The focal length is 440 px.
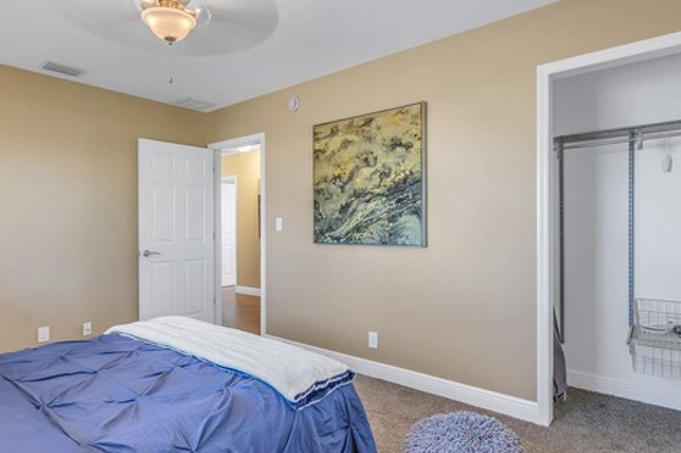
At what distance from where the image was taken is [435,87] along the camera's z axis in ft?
10.5

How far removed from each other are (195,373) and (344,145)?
7.94 ft

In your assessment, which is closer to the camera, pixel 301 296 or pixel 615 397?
pixel 615 397

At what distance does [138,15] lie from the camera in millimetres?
2697

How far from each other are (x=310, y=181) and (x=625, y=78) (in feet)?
7.97

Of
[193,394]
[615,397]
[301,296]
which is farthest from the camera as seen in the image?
[301,296]

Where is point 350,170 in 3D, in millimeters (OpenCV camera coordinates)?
(76, -450, 3649)

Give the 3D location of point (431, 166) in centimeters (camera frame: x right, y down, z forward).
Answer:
(64, -42, 320)

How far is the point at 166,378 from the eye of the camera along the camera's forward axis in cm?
164

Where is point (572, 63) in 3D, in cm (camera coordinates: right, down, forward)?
(132, -92, 264)

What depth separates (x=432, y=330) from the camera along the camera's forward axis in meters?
3.18

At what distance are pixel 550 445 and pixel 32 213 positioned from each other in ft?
13.5

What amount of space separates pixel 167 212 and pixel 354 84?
7.36 ft

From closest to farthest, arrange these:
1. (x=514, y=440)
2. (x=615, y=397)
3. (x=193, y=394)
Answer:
(x=193, y=394)
(x=514, y=440)
(x=615, y=397)

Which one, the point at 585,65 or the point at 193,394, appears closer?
the point at 193,394

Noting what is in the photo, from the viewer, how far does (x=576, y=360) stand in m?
3.34

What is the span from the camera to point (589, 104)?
10.7 feet

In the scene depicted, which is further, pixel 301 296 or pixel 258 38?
pixel 301 296

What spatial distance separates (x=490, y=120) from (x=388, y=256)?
3.93 feet

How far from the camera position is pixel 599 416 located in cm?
278

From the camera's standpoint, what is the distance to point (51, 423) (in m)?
1.25

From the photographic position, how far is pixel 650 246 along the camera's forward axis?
9.98ft

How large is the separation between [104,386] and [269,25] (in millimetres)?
2307
